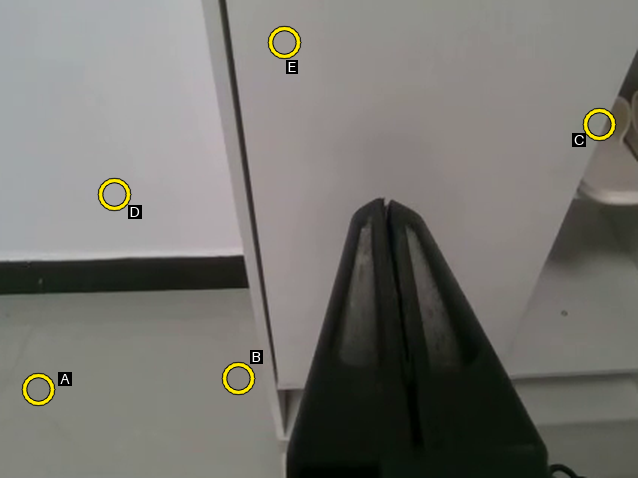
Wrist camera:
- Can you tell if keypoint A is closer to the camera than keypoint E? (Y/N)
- N.
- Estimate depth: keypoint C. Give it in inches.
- 11.9 inches.
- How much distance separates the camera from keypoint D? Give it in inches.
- 26.0 inches.
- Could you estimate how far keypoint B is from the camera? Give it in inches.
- 26.2 inches.
